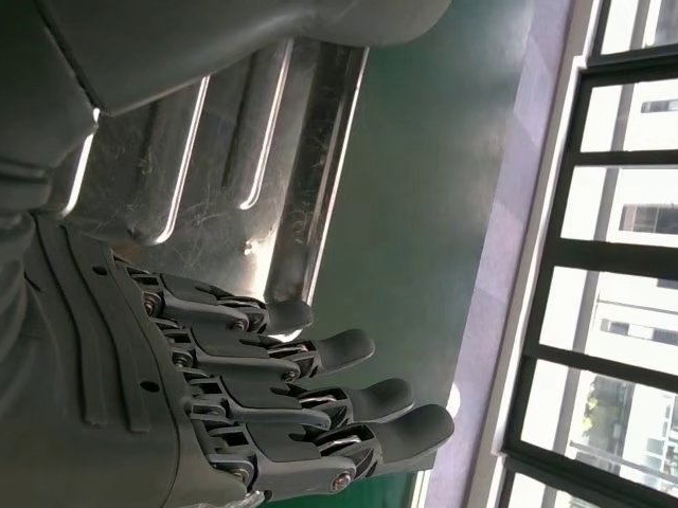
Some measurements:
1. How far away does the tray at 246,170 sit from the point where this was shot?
0.25 metres.
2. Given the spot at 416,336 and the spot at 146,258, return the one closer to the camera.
The spot at 146,258.
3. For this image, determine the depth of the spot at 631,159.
2.59 metres.
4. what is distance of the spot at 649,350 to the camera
2.34 metres.
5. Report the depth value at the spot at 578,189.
2.73 metres.
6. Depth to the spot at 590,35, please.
2.72 metres.
